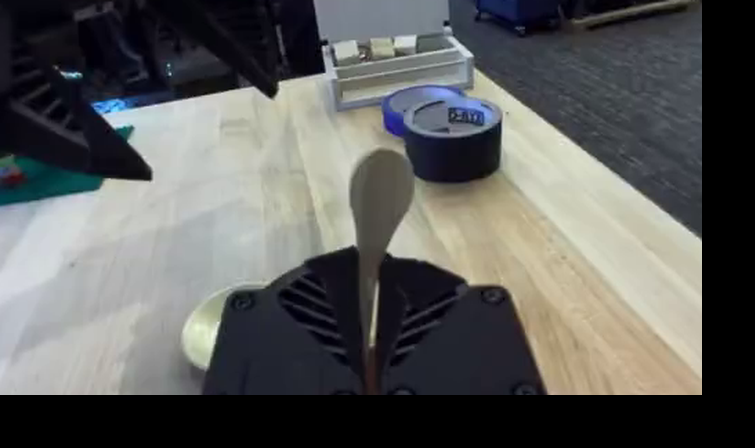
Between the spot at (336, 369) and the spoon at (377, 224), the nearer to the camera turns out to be the spot at (336, 369).
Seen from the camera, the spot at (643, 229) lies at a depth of 37.9 cm.
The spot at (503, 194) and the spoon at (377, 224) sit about 29.7 cm from each other.
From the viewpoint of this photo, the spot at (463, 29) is 384.2 cm away.
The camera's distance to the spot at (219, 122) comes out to 66.6 cm.
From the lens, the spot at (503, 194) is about 44.3 cm away.
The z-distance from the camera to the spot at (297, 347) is 12.3 cm.
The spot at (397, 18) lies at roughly 70.5 cm from the camera.
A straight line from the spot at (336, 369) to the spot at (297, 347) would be 1.2 cm long.
